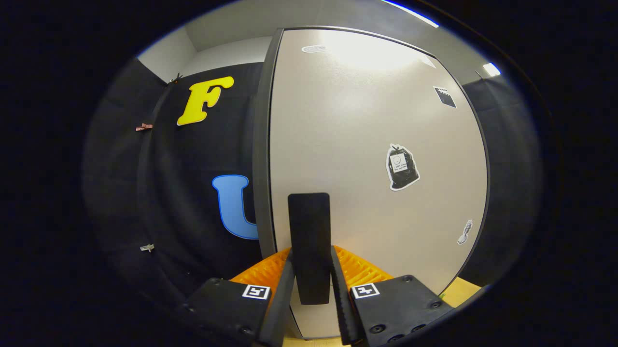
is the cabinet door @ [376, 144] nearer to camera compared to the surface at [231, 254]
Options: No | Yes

Yes

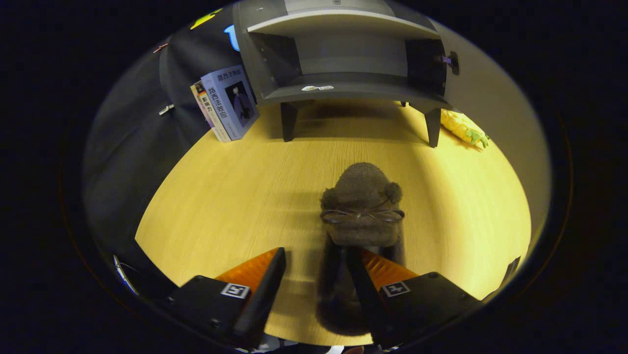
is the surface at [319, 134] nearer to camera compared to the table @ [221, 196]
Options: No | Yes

No

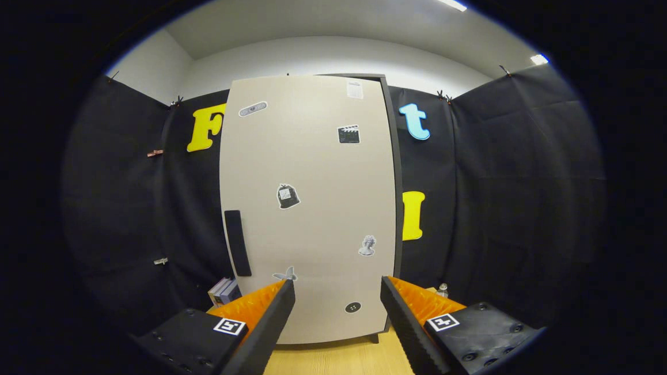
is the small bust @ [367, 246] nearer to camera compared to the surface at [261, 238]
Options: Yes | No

No

